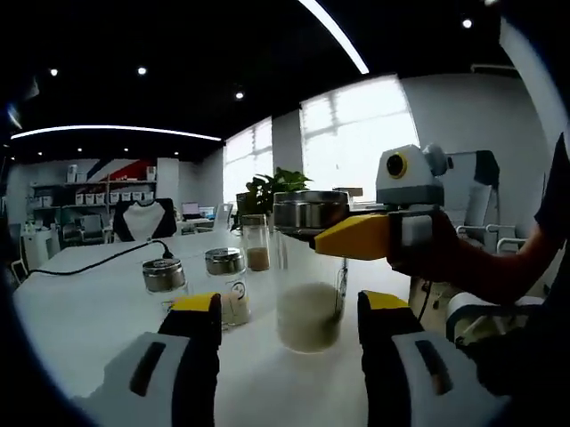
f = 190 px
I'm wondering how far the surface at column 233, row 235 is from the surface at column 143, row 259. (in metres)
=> 0.59m
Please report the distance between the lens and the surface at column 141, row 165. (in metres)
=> 3.64m
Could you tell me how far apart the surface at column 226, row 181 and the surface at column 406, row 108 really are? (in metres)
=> 3.87m
